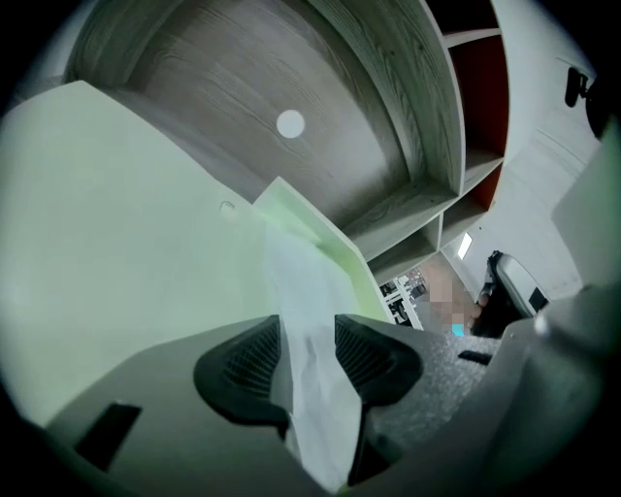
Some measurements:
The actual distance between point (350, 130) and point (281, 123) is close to 131 millimeters.
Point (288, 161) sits 264 millimeters from the camera.
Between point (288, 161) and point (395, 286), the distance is 2905 millimeters.
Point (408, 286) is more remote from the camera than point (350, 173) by 1826 millimeters.
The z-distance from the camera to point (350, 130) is 234 millimeters.
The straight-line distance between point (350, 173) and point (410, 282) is 2609 millimeters.
